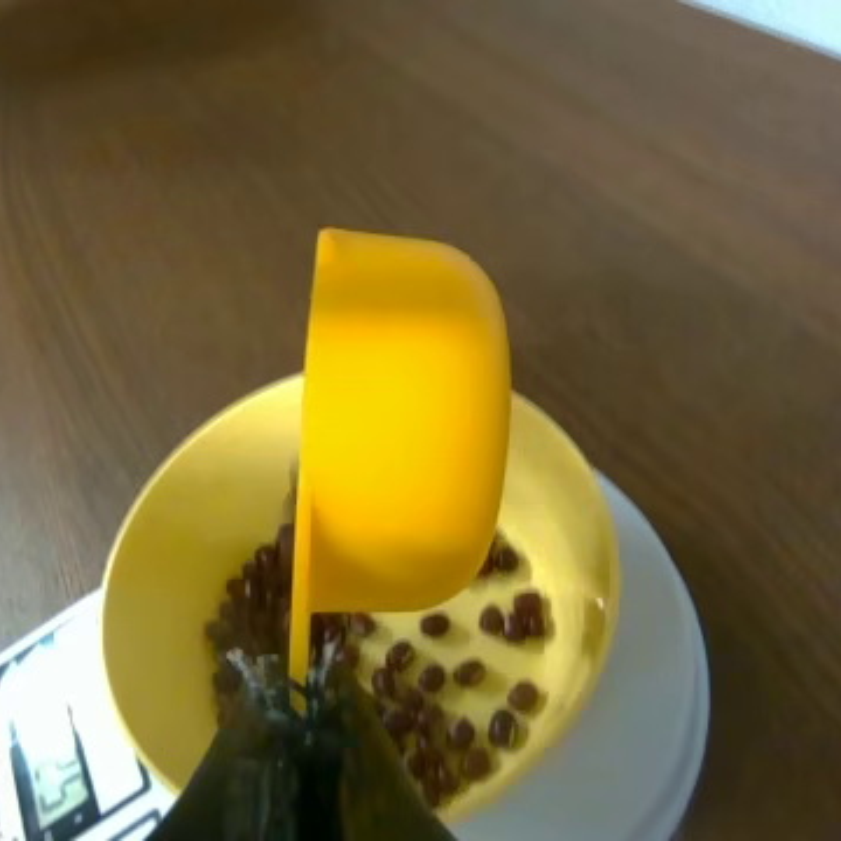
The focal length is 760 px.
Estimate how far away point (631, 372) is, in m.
0.291
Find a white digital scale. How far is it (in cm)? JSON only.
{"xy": [57, 783], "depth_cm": 22.6}
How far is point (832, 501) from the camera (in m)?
0.240
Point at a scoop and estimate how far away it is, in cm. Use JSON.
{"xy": [405, 412], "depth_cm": 10.1}
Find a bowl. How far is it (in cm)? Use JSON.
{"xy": [209, 505], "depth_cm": 21.2}
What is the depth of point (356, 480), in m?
0.100
